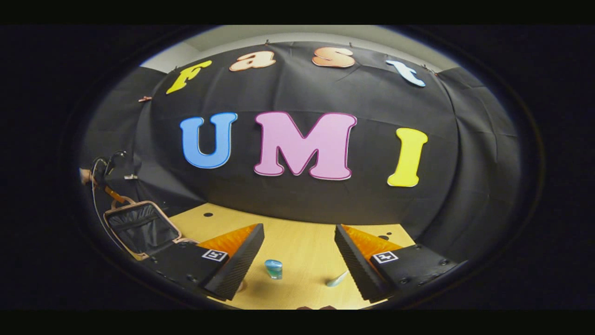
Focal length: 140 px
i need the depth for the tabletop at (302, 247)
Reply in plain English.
From where the picture was taken, the tabletop at (302, 247) is about 47.6 centimeters away.

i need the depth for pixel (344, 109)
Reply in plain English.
From where the picture was taken, pixel (344, 109) is about 42.5 centimeters away.

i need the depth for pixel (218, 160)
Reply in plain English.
From where the picture was taken, pixel (218, 160) is about 55.8 centimeters away.

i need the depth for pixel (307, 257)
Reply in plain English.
From where the picture was taken, pixel (307, 257) is about 41.3 centimeters away.

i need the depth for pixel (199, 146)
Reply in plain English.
From where the picture was taken, pixel (199, 146) is about 53.8 centimeters away.

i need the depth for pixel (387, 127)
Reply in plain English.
From where the picture was taken, pixel (387, 127) is about 41.8 centimeters away.

